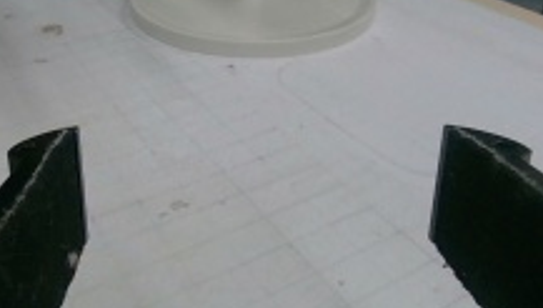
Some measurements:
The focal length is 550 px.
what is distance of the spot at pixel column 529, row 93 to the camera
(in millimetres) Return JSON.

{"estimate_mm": 367}

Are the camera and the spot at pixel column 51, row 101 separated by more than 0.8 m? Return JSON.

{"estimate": false}

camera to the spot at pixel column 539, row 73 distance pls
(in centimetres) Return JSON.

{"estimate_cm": 38.9}

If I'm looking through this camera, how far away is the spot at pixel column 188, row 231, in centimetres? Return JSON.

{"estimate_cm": 24.6}

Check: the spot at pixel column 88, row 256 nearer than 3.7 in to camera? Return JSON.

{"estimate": false}

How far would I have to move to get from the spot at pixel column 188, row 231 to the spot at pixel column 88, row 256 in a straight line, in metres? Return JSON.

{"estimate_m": 0.046}

